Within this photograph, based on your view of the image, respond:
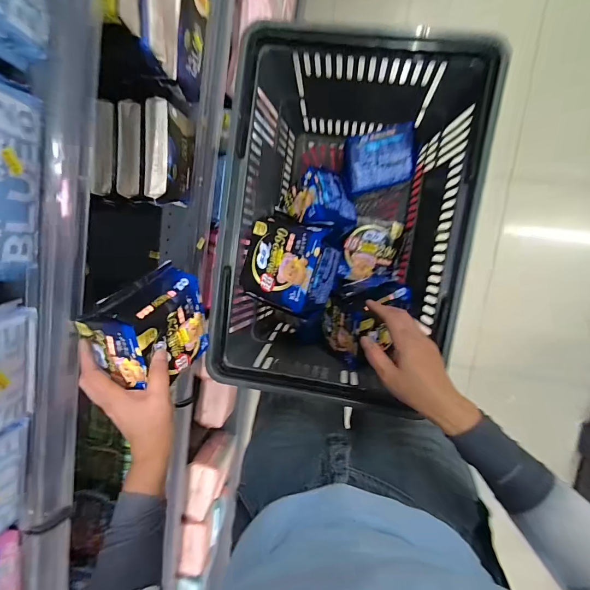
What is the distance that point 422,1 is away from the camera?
990 mm

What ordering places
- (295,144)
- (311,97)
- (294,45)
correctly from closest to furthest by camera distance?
(294,45) → (311,97) → (295,144)

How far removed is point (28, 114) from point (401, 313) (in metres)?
0.408

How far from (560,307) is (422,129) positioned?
2.945ft

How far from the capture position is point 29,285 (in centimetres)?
33.9

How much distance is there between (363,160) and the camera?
554 mm

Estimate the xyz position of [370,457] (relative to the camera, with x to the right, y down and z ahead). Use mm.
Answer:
(97, 209, 446)

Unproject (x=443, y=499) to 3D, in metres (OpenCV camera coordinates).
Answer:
(0.176, 0.242, 0.410)

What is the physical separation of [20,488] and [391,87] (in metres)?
0.668

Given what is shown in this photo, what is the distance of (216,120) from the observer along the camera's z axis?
659mm

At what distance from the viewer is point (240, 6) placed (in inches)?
28.31

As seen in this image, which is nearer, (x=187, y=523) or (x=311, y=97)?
(x=311, y=97)

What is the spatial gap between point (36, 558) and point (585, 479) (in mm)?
1257

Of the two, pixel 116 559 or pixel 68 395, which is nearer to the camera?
pixel 116 559

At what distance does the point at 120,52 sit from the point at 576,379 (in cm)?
141.4

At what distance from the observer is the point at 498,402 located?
1.181 metres

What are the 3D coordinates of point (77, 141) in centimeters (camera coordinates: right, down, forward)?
(-22.3, -15.7, 35.5)

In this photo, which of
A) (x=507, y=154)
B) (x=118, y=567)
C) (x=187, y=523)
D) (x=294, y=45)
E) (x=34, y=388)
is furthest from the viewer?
(x=507, y=154)

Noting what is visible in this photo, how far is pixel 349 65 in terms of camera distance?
1.503 feet

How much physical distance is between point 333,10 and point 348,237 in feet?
3.036

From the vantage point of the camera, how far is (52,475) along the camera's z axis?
0.392 metres

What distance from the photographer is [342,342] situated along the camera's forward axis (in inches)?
21.37

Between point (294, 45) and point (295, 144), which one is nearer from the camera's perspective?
point (294, 45)
